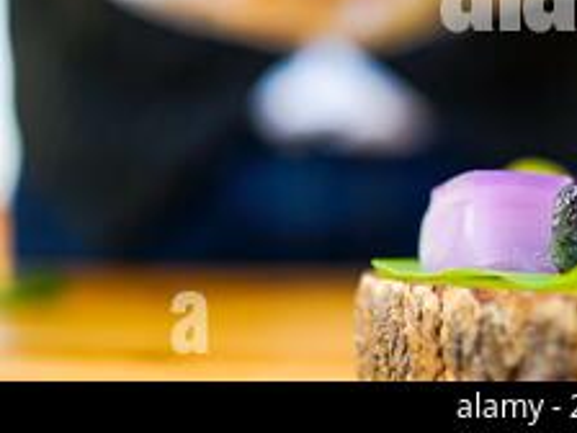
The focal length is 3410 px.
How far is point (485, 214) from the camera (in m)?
0.529
